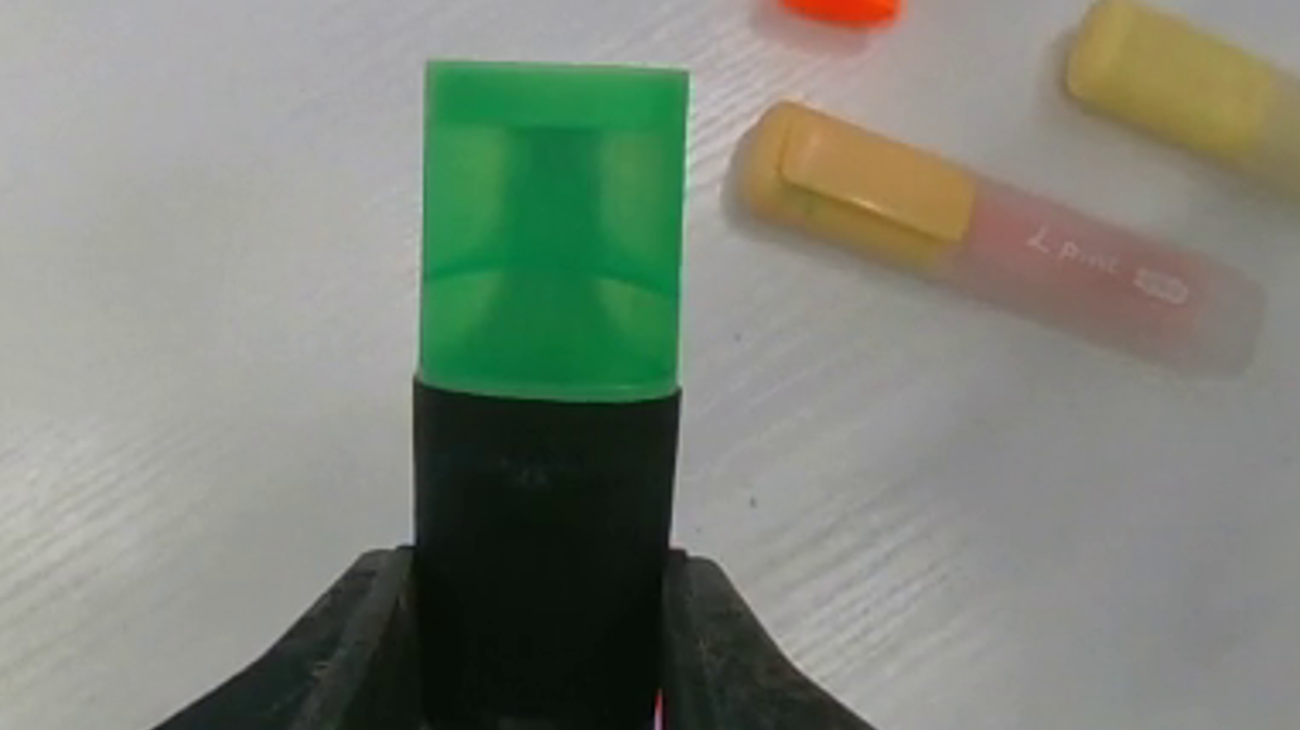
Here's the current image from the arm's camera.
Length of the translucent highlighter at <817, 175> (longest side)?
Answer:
Roughly 118 millimeters at its longest.
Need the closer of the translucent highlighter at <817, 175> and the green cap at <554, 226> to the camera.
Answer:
The green cap sits closer.
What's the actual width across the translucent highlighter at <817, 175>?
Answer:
About 22 millimeters across.
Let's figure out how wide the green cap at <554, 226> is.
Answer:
Roughly 25 millimeters.
